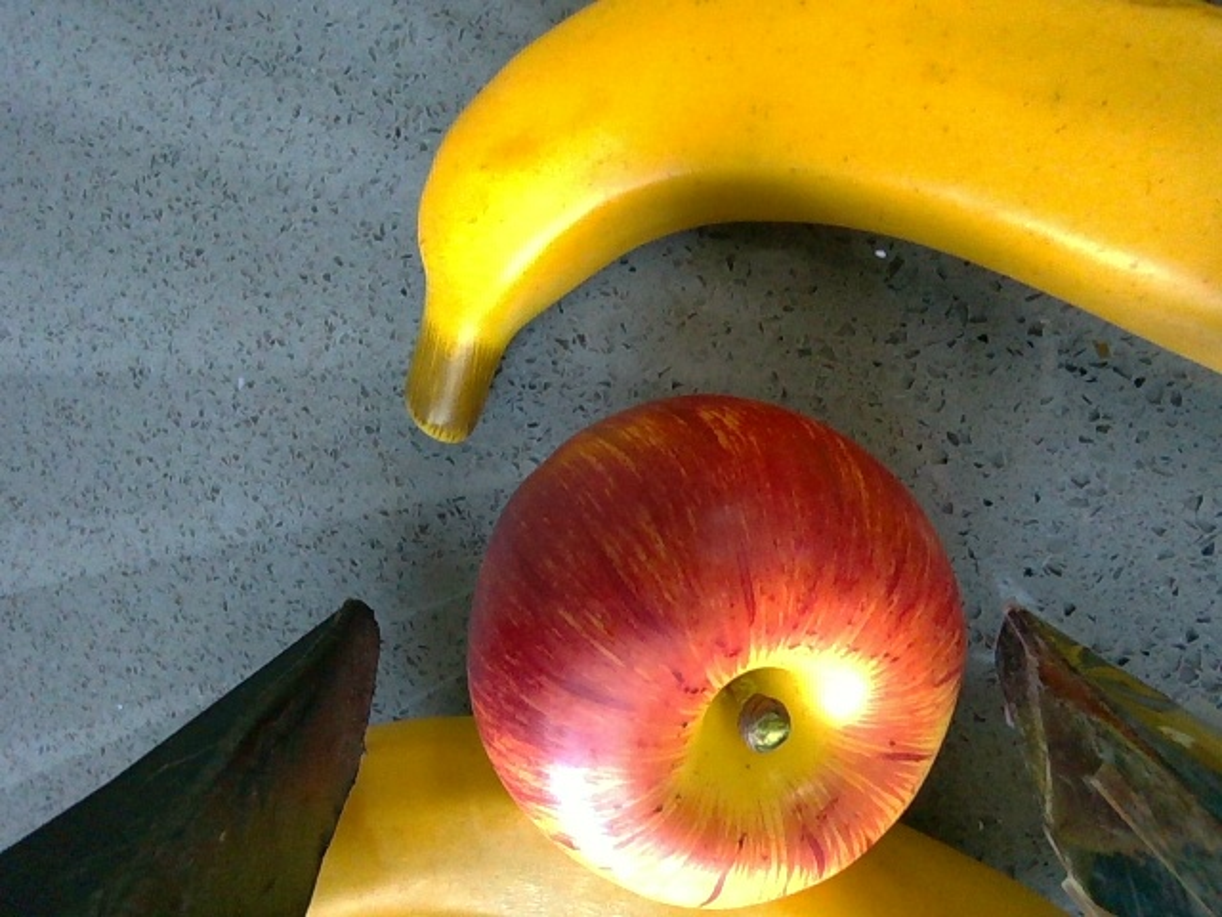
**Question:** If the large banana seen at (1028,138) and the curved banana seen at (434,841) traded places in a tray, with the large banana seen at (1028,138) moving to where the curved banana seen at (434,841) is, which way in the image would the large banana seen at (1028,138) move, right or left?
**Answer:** left

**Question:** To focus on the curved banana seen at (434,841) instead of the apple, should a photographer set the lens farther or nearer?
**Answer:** farther

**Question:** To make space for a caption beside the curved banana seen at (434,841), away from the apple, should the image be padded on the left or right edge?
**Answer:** left

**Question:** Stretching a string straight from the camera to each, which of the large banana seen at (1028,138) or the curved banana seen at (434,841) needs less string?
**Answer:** the large banana

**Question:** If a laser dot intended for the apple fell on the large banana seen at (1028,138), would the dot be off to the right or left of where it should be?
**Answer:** right

